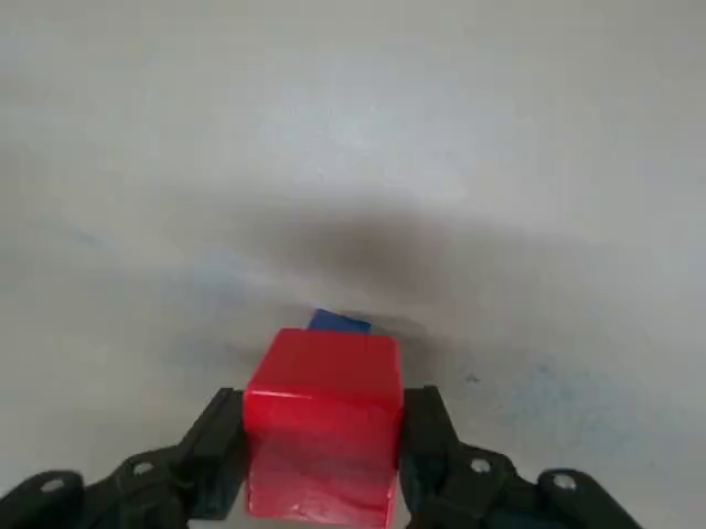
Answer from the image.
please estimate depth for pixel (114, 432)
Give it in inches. 9.9
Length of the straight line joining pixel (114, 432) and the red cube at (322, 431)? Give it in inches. 7.8
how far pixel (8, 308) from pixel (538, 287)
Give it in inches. 11.7
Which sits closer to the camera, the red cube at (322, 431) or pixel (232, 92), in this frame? red cube at (322, 431)
